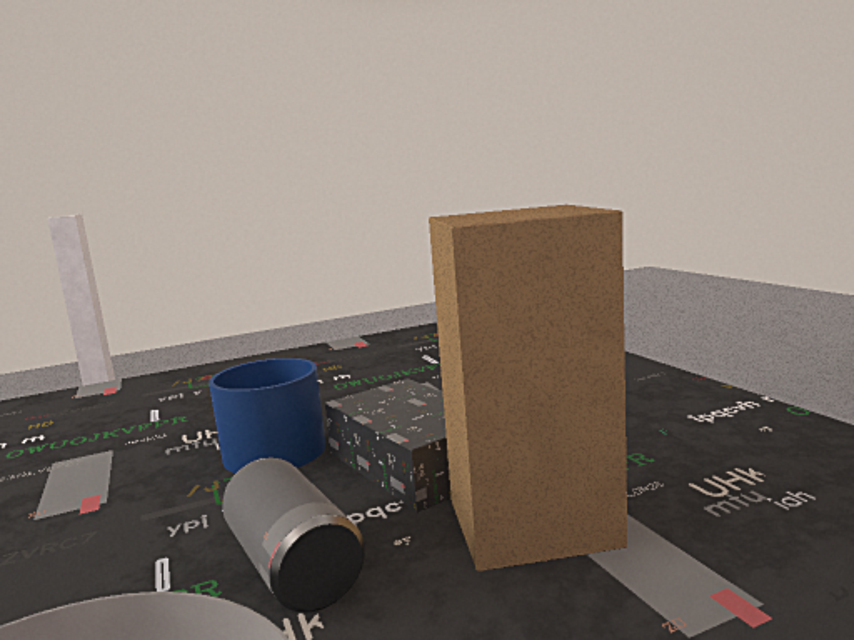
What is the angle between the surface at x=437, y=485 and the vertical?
0 degrees.
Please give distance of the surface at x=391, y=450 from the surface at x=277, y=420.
13 centimeters.
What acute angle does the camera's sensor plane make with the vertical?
13 degrees.
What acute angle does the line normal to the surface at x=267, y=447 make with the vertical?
89 degrees.
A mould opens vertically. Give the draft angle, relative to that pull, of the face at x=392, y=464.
0 degrees.
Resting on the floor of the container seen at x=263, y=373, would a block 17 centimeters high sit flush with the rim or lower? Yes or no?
No.
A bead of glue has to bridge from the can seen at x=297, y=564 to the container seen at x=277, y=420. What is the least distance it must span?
10 centimeters.
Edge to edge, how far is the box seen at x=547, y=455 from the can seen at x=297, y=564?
8 centimeters.
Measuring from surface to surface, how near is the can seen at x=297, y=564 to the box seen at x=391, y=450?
7 centimeters.
